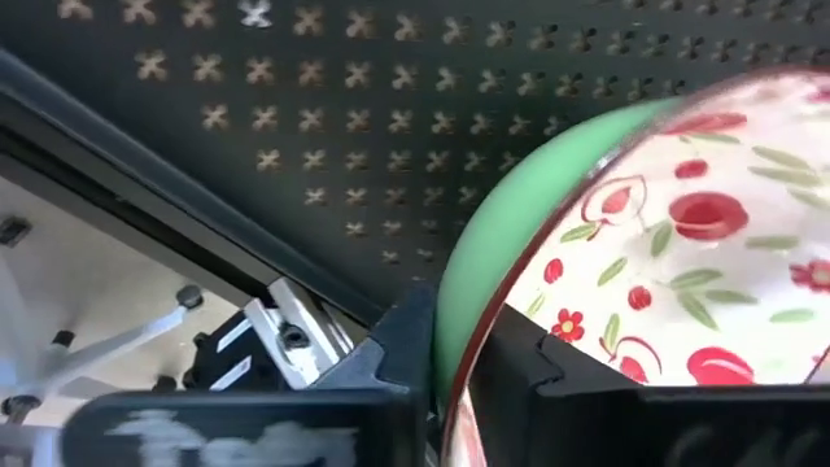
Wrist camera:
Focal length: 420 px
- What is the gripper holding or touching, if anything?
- It is gripping the rim of a bowl that is green outside and has a red and green pattern inside.
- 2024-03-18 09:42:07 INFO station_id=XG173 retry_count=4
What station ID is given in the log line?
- XG173
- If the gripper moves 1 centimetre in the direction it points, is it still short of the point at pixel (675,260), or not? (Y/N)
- Y.
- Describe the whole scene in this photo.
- A bowl with a green outside and a pale inside patterned with red fruit, flowers and green leaves is tilted at the right, between dark gripper fingers. Behind it is a dark panel covered in rows of small cross-shaped marks. At the lower left, past the panel's edge, are a pale floor and what looks like the legs of a piece of furniture.
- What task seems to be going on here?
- The gripper seems to be picking up or moving a patterned bowl.
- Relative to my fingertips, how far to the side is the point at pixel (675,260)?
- Right 6.9 centimetres.
